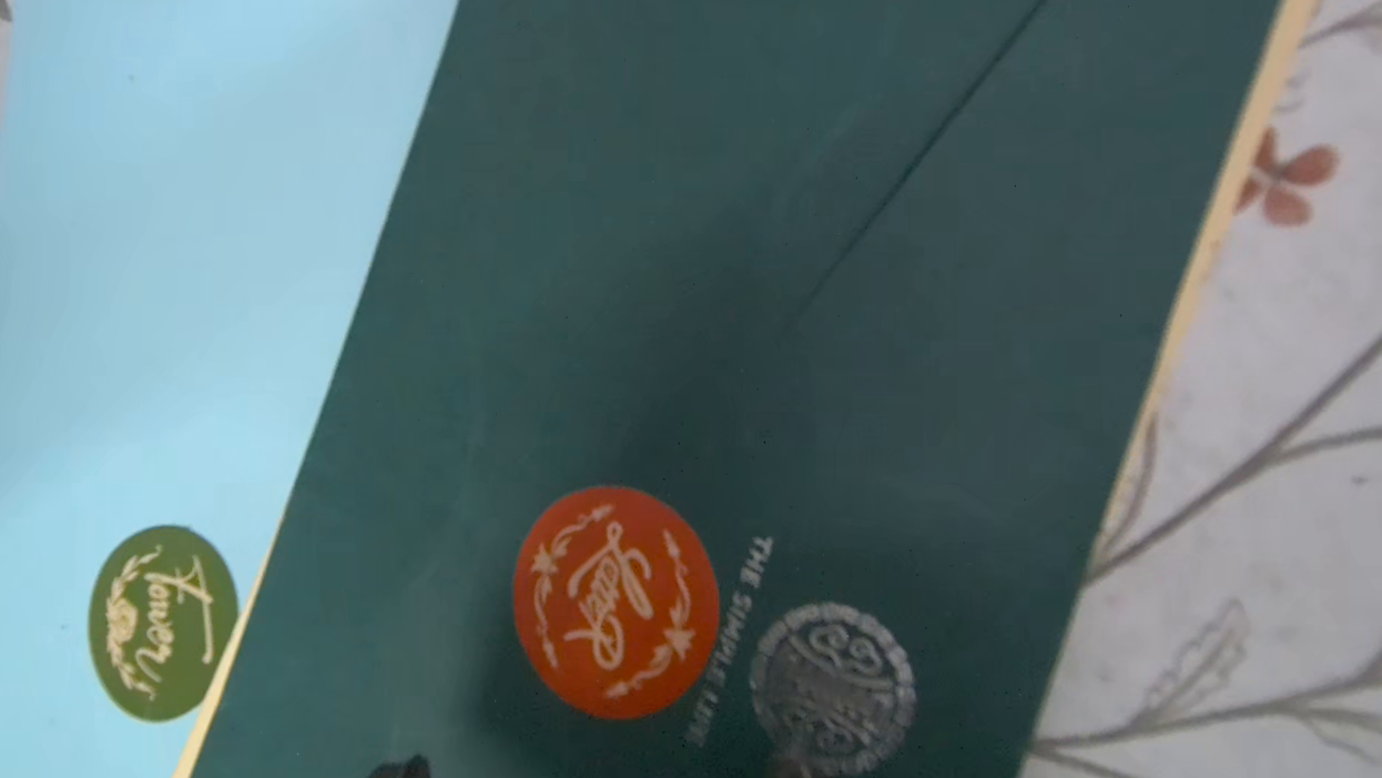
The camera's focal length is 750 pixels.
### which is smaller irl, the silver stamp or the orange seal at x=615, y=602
The silver stamp

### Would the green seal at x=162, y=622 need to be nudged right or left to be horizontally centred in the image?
Right

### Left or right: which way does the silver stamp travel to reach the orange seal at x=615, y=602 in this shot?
Left

